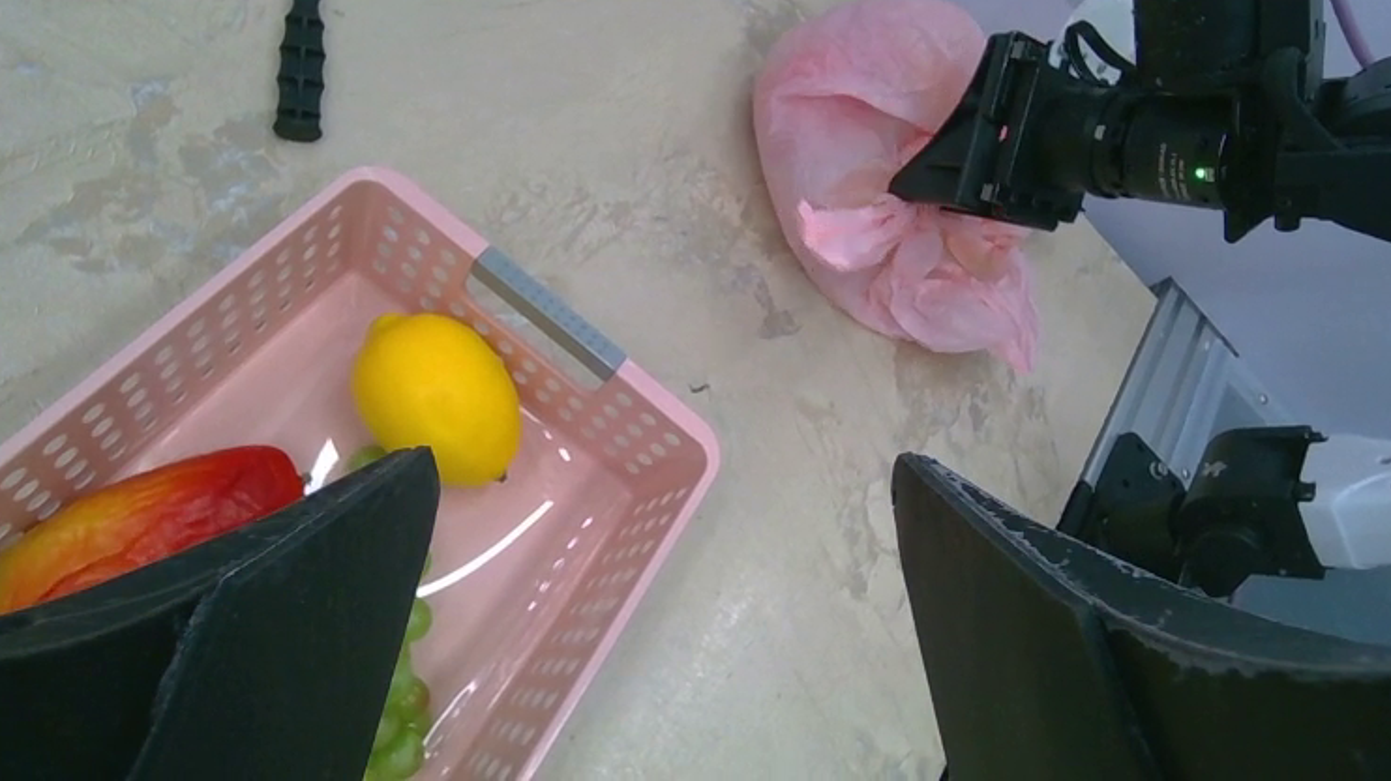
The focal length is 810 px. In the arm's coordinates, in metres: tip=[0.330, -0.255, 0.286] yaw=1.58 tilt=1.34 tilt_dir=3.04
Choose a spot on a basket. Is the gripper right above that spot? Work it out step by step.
Basket: pixel (647, 426)
Where the gripper would land: (438, 633)
Gap right in the picture ≈ 0.074 m
Gap up in the picture ≈ 0.089 m
Picture right, in the arm's axes = (cos(yaw), sin(yaw)) = (cos(1.58), sin(1.58)) = (-0.009, 1.000)
Picture up, in the arm's axes = (-sin(yaw), cos(yaw)) = (-1.000, -0.009)
Move = gap right * picture right + gap up * picture up = 0.074 * (-0.009, 1.000) + 0.089 * (-1.000, -0.009) = (-0.090, 0.073) m
New position = tip + move = (0.330, -0.255) + (-0.090, 0.073) = (0.240, -0.182) m
Length of the move = sqrt((-0.090)^2 + 0.073^2) = 0.116 m
Lined up (within 0.02 m)? 0.116 >= 0.02, so no
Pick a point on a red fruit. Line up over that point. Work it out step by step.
Red fruit: pixel (141, 510)
Where the gripper would land: (438, 633)
Gap right in the picture ≈ -0.119 m
Gap up in the picture ≈ 0.030 m
Picture right, in the arm's axes = (cos(yaw), sin(yaw)) = (cos(1.58), sin(1.58)) = (-0.009, 1.000)
Picture up, in the arm's axes = (-sin(yaw), cos(yaw)) = (-1.000, -0.009)
Move = gap right * picture right + gap up * picture up = -0.119 * (-0.009, 1.000) + 0.030 * (-1.000, -0.009) = (-0.029, -0.119) m
New position = tip + move = (0.330, -0.255) + (-0.029, -0.119) = (0.301, -0.374) m
Length of the move = sqrt((-0.029)^2 + (-0.119)^2) = 0.122 m
Lined up before moving (within 0.02 m)? 0.122 >= 0.02, so no
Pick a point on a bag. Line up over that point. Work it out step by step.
Bag: pixel (872, 107)
Where the gripper would land: (438, 633)
Gap right in the picture ≈ 0.220 m
Gap up in the picture ≈ 0.332 m
Picture right, in the arm's axes = (cos(yaw), sin(yaw)) = (cos(1.58), sin(1.58)) = (-0.009, 1.000)
Picture up, in the arm's axes = (-sin(yaw), cos(yaw)) = (-1.000, -0.009)
Move = gap right * picture right + gap up * picture up = 0.220 * (-0.009, 1.000) + 0.332 * (-1.000, -0.009) = (-0.334, 0.217) m
New position = tip + move = (0.330, -0.255) + (-0.334, 0.217) = (-0.004, -0.038) m
Length of the move = sqrt((-0.334)^2 + 0.217^2) = 0.398 m
Lined up before moving (within 0.02 m)? 0.398 >= 0.02, so no
